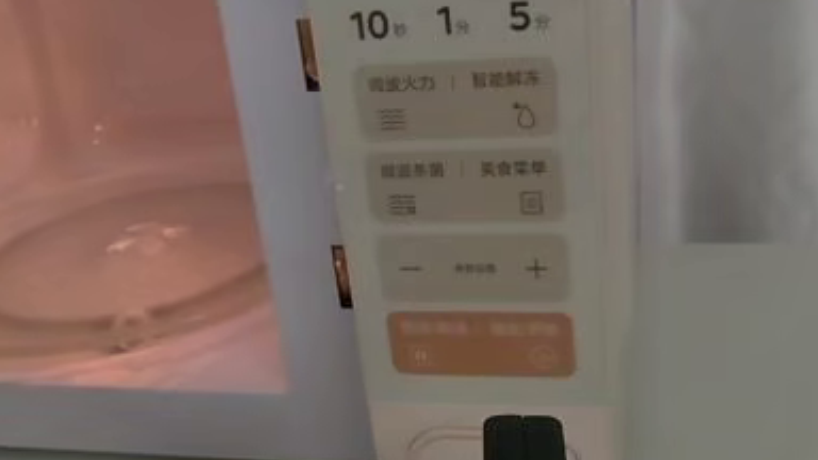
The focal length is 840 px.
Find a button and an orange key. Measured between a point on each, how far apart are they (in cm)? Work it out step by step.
Button: pixel (452, 458), depth ≈ 27.7 cm
Orange key: pixel (484, 341), depth ≈ 26.0 cm
Gap in the image plane ≈ 4.4 cm
Depth gap = 27.7 − 26.0 = 1.7 cm
Total distance = √(gap in the image plane² + depth gap²) = √(4.4² + 1.7²) = 4.7 cm
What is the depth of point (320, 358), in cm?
27.8
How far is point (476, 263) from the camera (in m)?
0.251
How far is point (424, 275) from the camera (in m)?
0.255
